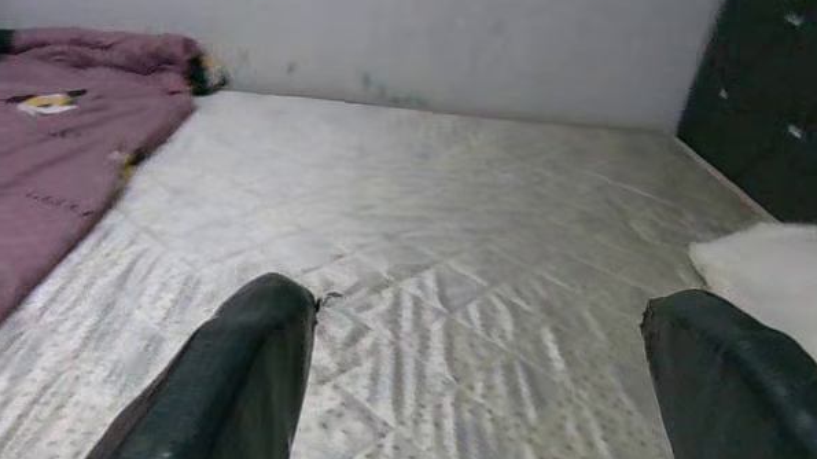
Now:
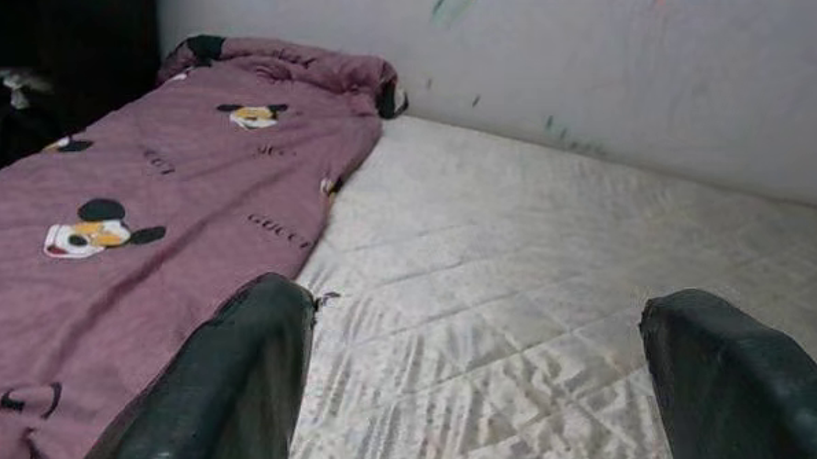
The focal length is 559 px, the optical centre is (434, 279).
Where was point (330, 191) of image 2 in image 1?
[126, 164]
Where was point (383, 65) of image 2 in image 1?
[185, 41]
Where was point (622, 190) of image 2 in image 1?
[435, 133]
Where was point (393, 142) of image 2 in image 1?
[205, 115]
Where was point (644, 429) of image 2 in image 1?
[405, 323]
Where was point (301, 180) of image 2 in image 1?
[92, 157]
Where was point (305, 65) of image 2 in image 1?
[106, 49]
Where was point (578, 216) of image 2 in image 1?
[386, 160]
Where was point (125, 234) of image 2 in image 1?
out of view
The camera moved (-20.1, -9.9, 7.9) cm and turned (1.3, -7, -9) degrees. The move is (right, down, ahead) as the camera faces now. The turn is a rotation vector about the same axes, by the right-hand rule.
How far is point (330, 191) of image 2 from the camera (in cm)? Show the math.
Match in image 1: (126, 164)
Lens distortion: small
With the camera's turn undone = (126, 164) rotated by (-1.3, 7, 9) degrees = (230, 144)
Parallax in x = 230 - 330 = -100 px
Pixels from centre = 230 - 434 = -204 px
Depth = (focal length · move right - pixels from centre · move ahead) / parallax = (559 · (-20.1) - (-204) · 7.9) / (-100) = (-11235.9 - (-1611.6)) / (-100) = -9624.3 / (-100) = 96.2 cm
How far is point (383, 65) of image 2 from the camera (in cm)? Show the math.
Match in image 1: (185, 41)
Lens distortion: small
With the camera's turn undone = (185, 41) rotated by (-1.3, 7, 9) degrees = (301, 36)
Parallax in x = 301 - 383 = -82 px
Pixels from centre = 301 - 434 = -133 px
Depth = (focal length · move right - pixels from centre · move ahead) / parallax = (559 · (-20.1) - (-133) · 7.9) / (-82) = (-11235.9 - (-1050.7)) / (-82) = -10185.2 / (-82) = 124.2 cm
